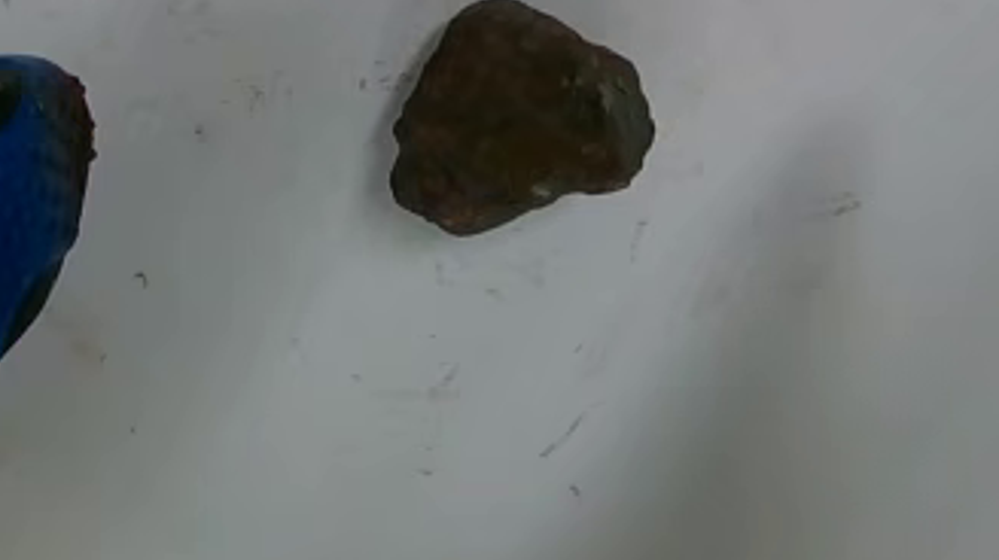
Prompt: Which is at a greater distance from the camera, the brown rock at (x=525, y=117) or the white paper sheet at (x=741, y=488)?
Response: The white paper sheet

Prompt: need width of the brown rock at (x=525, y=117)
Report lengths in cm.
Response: ~2.5 centimetres

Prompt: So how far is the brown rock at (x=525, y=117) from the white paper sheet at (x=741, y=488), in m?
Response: ~0.075 metres

